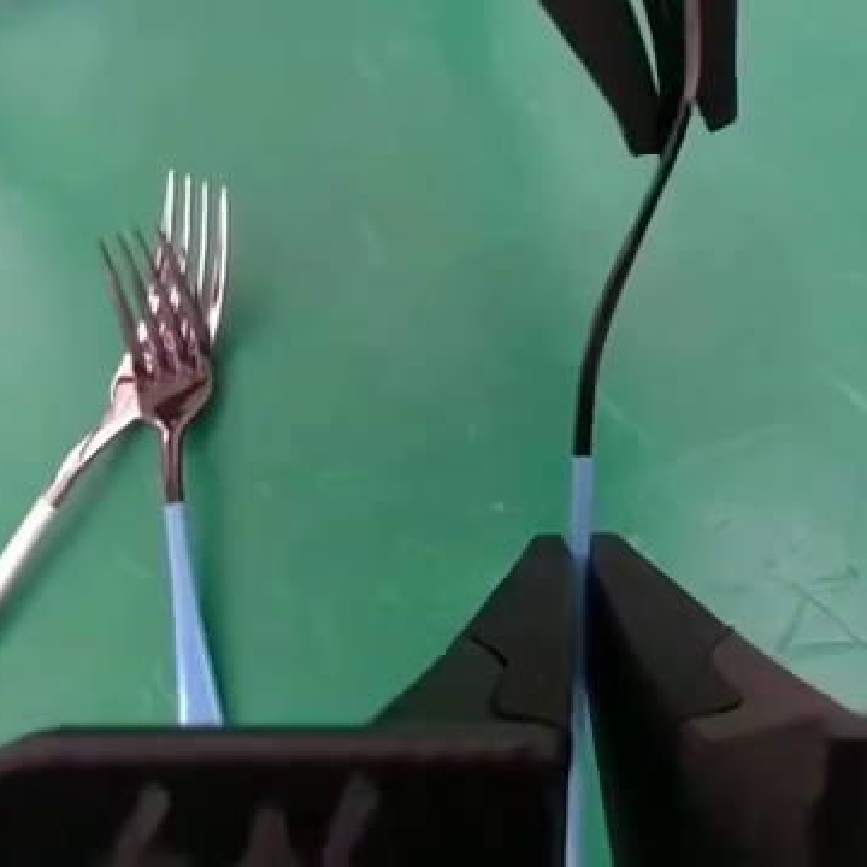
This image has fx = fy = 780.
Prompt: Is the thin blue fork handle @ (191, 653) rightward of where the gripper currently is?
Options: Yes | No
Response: No

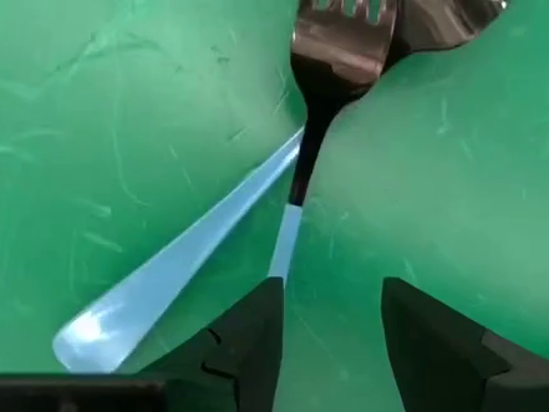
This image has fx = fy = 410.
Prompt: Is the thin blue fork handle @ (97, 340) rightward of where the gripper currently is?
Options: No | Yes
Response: No

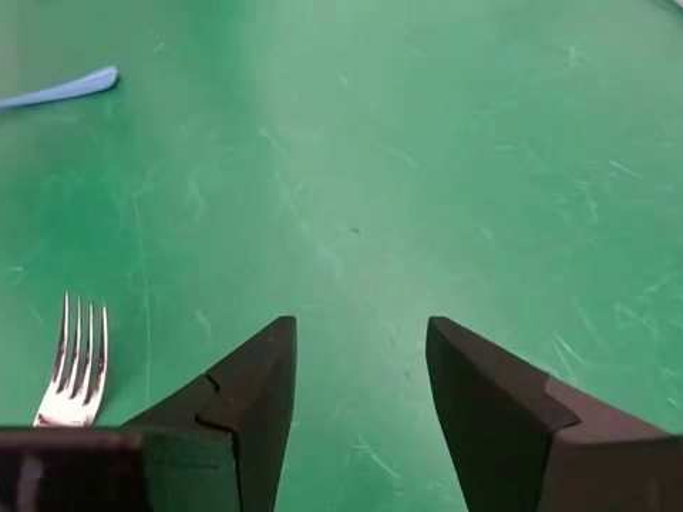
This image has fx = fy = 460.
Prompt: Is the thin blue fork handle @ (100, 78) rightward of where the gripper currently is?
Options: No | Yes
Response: No

